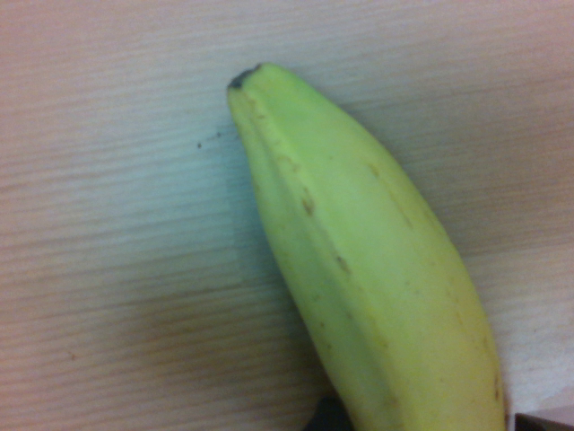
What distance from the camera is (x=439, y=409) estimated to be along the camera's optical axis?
4.19 inches

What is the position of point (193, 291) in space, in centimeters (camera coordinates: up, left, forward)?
(-2.2, 2.6, 14.6)

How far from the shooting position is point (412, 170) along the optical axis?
145mm

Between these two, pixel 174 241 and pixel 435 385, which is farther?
pixel 174 241

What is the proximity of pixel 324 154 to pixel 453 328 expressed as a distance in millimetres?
43

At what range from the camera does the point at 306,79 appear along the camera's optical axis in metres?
0.143

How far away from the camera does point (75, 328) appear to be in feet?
0.480

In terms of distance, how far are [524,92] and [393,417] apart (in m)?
0.091

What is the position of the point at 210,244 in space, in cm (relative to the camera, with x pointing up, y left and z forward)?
(-0.9, 2.1, 14.6)

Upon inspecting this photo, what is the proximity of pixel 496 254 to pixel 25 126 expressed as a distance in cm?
12.9

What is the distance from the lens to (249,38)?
0.467ft

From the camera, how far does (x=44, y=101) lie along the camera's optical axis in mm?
143

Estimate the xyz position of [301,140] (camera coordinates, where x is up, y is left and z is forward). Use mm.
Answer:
(15, -3, 113)

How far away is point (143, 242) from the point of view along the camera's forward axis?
0.145 m

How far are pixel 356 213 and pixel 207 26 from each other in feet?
0.223

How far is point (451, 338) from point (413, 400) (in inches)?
0.56

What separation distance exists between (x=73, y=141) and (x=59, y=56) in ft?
0.072

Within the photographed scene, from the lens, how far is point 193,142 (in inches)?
5.67

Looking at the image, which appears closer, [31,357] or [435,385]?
[435,385]

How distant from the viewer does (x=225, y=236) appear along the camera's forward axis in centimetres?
14.6
